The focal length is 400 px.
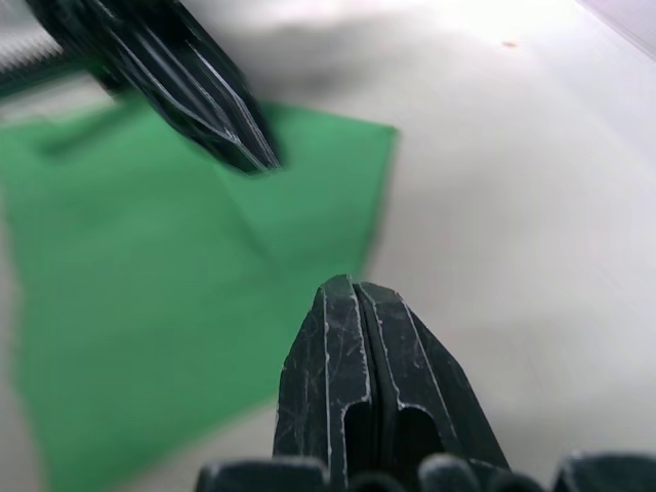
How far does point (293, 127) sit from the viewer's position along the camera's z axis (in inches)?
6.06

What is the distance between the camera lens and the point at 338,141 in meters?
0.151

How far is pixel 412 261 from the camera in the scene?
0.126 m

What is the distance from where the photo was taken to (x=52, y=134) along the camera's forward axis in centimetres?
15.2

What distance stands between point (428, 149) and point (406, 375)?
10.7 cm

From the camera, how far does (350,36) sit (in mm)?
181

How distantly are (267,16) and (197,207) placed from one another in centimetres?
10.7

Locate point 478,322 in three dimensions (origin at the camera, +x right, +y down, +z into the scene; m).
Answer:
(0.044, 0.023, 0.117)

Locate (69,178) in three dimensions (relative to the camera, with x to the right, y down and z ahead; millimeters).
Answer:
(-94, -23, 143)

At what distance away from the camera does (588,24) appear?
7.57 inches

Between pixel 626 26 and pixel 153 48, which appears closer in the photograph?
pixel 153 48

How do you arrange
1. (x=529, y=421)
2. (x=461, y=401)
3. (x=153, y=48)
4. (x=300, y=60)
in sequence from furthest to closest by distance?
(x=300, y=60), (x=153, y=48), (x=529, y=421), (x=461, y=401)

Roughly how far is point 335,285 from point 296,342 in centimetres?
1.6

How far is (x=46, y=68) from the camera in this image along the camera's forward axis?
0.525 ft

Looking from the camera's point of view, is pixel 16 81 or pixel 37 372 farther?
pixel 16 81

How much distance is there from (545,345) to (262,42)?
0.532ft

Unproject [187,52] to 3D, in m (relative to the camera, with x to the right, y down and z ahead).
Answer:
(-0.048, -0.065, 0.135)

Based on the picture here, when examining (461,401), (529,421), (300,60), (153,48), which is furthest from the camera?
(300,60)

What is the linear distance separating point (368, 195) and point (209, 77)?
2.64 inches

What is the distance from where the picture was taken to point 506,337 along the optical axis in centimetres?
11.6

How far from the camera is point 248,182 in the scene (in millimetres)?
142

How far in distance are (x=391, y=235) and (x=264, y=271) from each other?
4.2 cm

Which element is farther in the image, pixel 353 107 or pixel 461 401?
pixel 353 107
